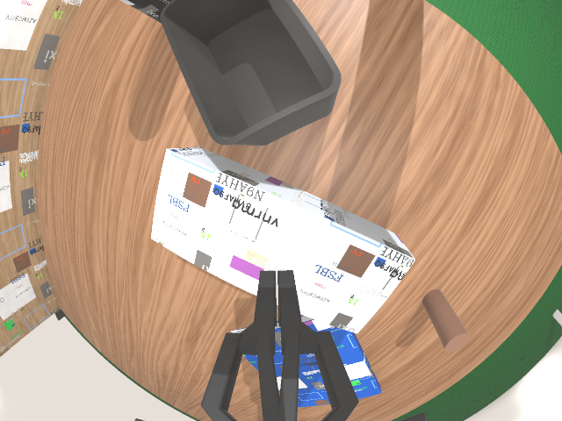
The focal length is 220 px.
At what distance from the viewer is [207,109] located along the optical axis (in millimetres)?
105

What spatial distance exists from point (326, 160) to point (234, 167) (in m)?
0.07

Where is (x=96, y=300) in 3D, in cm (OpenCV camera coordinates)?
(-37.5, 18.3, 30.7)

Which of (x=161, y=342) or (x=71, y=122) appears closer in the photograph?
(x=71, y=122)

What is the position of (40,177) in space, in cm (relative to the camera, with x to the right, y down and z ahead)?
(-50.8, -7.0, 25.8)

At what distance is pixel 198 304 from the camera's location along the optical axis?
0.23 meters

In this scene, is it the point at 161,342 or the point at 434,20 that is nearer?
the point at 434,20

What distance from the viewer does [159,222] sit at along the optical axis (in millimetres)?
152

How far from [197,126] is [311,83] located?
10.3cm

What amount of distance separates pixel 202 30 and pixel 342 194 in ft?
0.59

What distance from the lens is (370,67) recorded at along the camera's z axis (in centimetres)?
13.6

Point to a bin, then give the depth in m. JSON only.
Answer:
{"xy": [251, 67], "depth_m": 0.149}

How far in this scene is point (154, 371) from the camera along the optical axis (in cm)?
34.4

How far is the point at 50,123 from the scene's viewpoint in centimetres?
21.5

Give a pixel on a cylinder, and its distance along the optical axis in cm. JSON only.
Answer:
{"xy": [445, 321], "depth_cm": 13.4}

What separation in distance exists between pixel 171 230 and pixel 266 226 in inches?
2.97

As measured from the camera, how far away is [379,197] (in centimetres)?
16.4

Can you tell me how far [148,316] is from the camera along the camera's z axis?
0.27 metres

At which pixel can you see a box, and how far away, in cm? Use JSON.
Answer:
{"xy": [276, 234], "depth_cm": 13.7}
